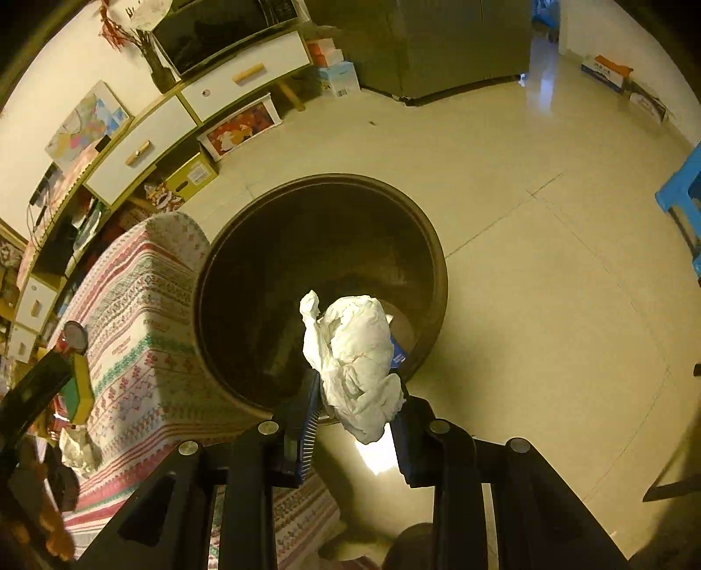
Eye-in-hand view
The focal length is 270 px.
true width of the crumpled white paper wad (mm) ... 33
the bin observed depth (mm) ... 276
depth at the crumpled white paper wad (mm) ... 110
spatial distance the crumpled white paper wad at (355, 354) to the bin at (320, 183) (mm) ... 231
